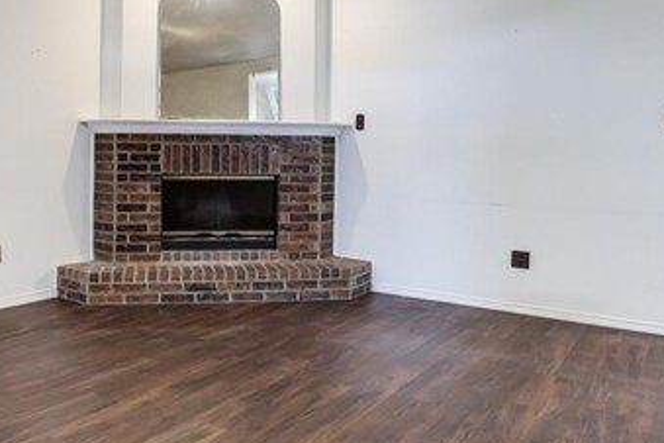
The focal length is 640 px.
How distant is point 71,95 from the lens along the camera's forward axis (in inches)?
165

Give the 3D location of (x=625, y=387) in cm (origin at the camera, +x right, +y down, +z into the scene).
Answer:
(127, 71, 315)

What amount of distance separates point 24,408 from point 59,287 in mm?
1836

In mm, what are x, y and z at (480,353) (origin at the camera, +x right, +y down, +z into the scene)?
(730, 654, 3492)

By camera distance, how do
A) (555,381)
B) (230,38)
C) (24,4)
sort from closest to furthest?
(555,381) < (24,4) < (230,38)

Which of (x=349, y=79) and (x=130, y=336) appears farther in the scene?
(x=349, y=79)

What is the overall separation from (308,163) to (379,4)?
1.27 m

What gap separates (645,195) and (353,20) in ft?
7.23

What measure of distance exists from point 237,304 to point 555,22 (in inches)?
106

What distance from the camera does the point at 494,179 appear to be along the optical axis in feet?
14.3

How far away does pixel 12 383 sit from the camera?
2711 millimetres

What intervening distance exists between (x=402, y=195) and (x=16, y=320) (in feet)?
8.80

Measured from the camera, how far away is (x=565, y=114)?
13.6 ft

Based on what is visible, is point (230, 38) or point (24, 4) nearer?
point (24, 4)

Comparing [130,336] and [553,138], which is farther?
[553,138]

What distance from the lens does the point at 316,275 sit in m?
4.44

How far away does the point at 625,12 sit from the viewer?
3.94m

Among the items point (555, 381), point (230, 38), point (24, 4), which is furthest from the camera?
point (230, 38)

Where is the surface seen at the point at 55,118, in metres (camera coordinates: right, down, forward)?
(-1.89, -0.70, 4.10)

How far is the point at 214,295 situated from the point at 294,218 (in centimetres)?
83

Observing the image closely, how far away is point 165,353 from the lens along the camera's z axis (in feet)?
10.5

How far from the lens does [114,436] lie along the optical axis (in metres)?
2.30

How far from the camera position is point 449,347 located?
140 inches
